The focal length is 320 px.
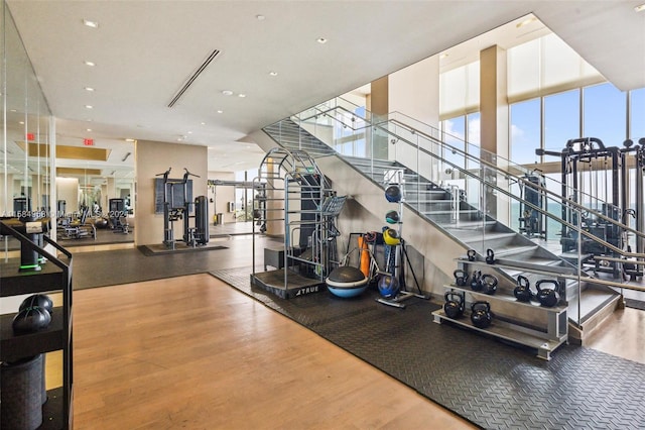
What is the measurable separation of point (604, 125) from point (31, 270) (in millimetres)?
11608

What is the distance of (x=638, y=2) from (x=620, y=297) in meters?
3.58

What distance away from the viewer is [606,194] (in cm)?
648

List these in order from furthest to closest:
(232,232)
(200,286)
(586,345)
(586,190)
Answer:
(232,232)
(586,190)
(200,286)
(586,345)

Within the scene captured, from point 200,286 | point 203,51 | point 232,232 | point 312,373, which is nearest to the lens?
point 312,373

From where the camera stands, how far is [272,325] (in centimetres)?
388

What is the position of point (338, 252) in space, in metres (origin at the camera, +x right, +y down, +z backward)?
(0.32, 0.79, -6.70)

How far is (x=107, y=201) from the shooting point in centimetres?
1678

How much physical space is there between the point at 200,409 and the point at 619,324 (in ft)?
15.4

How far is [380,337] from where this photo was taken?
11.5ft

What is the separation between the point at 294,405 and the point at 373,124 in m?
5.33

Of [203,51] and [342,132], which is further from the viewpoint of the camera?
[342,132]

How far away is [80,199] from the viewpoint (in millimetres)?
15594

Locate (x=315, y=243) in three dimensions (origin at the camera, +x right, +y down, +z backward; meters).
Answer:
(-0.12, 0.51, -5.69)

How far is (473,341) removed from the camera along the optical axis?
342cm

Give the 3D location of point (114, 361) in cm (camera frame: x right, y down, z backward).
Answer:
(-195, 137, -302)

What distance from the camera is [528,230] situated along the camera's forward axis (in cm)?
505

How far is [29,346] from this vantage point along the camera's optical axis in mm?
1720

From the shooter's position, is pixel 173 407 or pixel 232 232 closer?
pixel 173 407

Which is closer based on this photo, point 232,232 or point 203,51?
point 203,51

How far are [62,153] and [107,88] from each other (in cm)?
1015

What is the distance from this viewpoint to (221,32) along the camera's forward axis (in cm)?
383

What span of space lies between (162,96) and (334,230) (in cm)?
413
